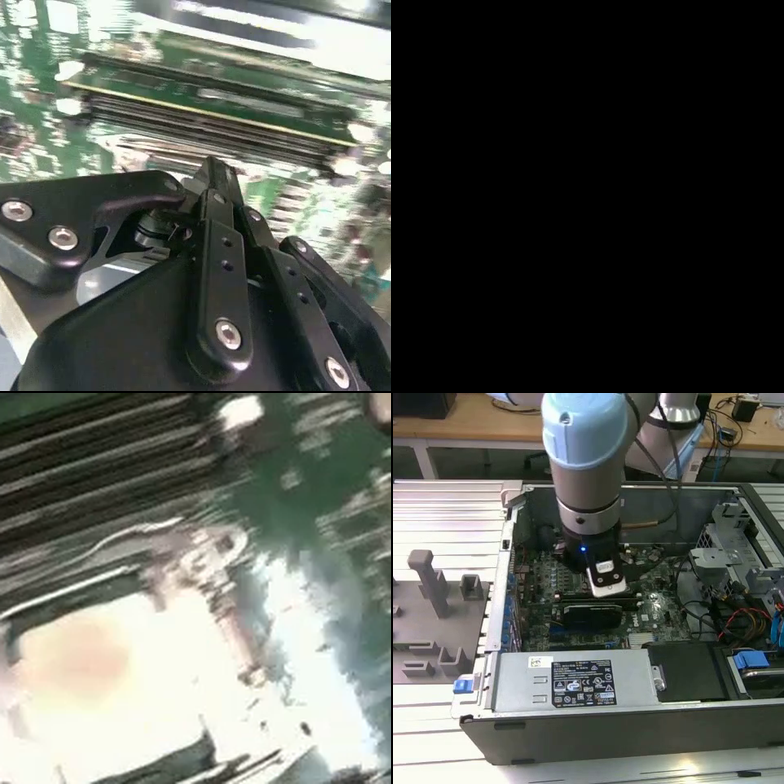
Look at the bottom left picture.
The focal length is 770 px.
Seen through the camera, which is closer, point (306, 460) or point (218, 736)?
point (218, 736)

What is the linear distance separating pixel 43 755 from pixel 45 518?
0.217 ft

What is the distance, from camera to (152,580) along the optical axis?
0.21m

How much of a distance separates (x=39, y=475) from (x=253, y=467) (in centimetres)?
6.3

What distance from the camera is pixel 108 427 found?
0.22m

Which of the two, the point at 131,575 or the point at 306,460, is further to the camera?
the point at 306,460

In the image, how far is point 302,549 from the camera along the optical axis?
9.01 inches

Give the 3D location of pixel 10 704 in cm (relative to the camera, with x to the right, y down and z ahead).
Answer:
(-4.8, 3.1, 19.6)

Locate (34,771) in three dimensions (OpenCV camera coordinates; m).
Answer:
(-0.042, 0.047, 0.194)

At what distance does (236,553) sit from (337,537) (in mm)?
31

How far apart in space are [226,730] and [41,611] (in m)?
0.06

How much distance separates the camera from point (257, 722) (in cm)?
20.9

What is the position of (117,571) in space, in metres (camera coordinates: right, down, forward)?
(-0.022, -0.005, 0.211)

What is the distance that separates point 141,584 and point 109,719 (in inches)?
1.47

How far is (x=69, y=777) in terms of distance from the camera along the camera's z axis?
194 millimetres

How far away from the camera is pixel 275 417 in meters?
0.24

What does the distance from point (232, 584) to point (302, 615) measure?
22 millimetres

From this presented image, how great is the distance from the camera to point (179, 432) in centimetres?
22.8

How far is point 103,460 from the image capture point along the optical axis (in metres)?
0.22

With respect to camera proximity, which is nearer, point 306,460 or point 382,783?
point 382,783

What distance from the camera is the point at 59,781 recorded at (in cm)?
19.4
